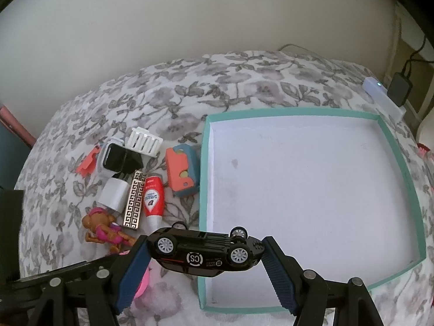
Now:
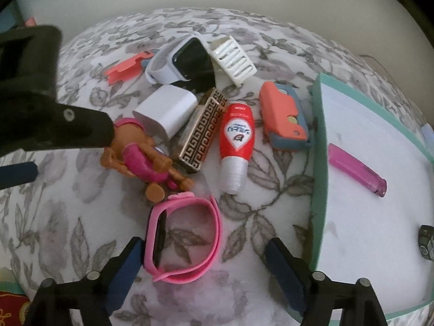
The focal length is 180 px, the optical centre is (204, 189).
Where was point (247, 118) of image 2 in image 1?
[155, 186]
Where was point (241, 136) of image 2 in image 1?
[152, 201]
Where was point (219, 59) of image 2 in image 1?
[132, 148]
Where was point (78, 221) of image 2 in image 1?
hidden
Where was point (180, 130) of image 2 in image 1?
[126, 204]
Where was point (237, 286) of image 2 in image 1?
[173, 290]
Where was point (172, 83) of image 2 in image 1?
[113, 176]
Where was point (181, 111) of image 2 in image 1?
[121, 194]
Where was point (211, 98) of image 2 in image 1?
[134, 179]
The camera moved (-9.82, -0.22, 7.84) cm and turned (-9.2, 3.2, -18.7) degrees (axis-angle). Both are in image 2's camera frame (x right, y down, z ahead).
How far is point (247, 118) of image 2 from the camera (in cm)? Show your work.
Same point in image 1: (155, 186)
Lens distortion: too large to triangulate
Depth ≈ 13.4 cm
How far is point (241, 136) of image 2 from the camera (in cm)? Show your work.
Same point in image 1: (152, 201)
Lens distortion: small
With the camera's turn undone = (152, 201) rotated by (9.2, -3.2, 18.7) degrees = (144, 153)
Parallax in x = 144 - 241 = -97 px
Pixels from centre = 144 - 204 = -60 px
Depth = (focal length * move right - pixels from centre * move ahead) / parallax = (180 * (-9.82) - (-60) * 7.84) / (-97) = (-1767.6 - (-470.4)) / (-97) = -1297.2 / (-97) = 13.4 cm
